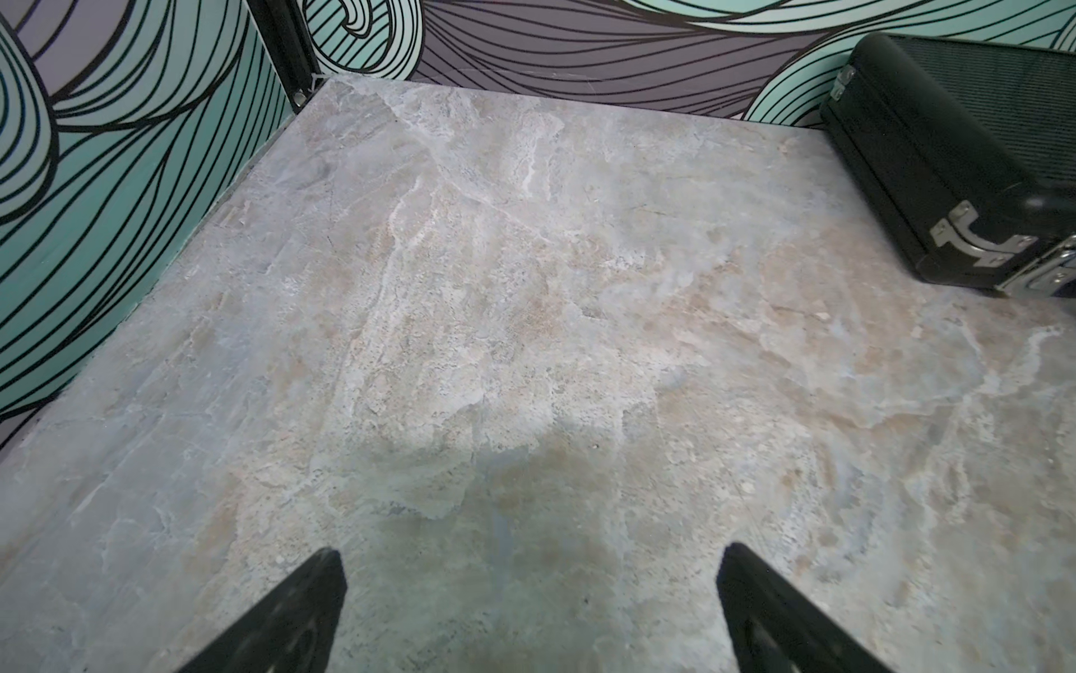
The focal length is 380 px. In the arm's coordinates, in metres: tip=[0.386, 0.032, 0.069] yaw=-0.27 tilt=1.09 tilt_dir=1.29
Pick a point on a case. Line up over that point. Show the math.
Case: pixel (943, 157)
Going straight down, the gripper lands at: (528, 583)
Offset right in the picture ≈ 0.256 m
Offset up in the picture ≈ 0.208 m
Picture right, in the arm's axes = (cos(yaw), sin(yaw)) = (cos(-0.27), sin(-0.27)) = (0.964, -0.267)
Picture up, in the arm's axes = (-sin(yaw), cos(yaw)) = (0.267, 0.964)
Move = offset right × picture right + offset up × picture up = 0.256 × (0.964, -0.267) + 0.208 × (0.267, 0.964) = (0.302, 0.132) m
Target = tip + move = (0.386, 0.032) + (0.302, 0.132) = (0.688, 0.164) m
Length of the move = √(0.302² + 0.132²) = 0.330 m
Lined up before the move (within 0.02 m)? 0.330 ≥ 0.02, so no
